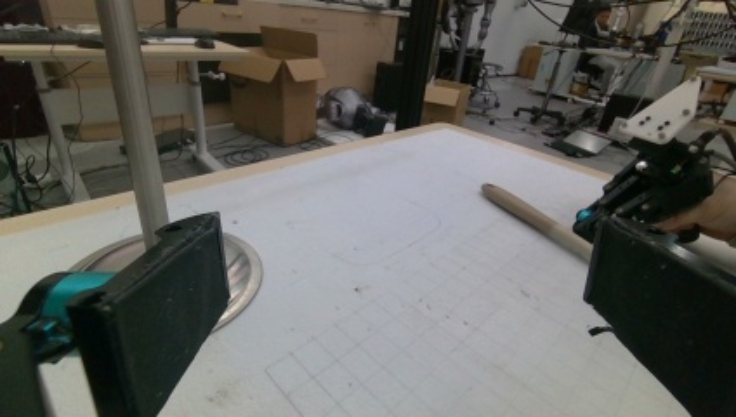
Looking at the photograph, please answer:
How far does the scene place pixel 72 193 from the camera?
1.478m

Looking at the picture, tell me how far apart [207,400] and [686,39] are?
4707mm

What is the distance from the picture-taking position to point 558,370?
10.17 inches

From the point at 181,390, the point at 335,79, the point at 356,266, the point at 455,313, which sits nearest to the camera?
the point at 181,390

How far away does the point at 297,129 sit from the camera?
7.494 ft

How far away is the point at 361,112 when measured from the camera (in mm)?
2558

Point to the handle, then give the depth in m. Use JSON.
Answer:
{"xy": [530, 218], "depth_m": 0.439}

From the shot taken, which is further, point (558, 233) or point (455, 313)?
point (558, 233)

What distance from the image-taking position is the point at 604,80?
3.674 meters

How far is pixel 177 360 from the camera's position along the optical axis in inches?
2.72

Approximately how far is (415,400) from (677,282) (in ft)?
0.640

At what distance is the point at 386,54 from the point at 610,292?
3582 millimetres

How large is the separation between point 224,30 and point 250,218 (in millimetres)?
2330

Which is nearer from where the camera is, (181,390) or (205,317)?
(205,317)

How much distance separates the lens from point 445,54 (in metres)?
3.547

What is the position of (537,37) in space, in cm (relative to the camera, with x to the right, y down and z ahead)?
(206.2, -208.8, 456.9)

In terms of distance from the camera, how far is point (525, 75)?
4.646m

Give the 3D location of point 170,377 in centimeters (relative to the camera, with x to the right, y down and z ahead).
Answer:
(-3.5, 3.0, 6.7)
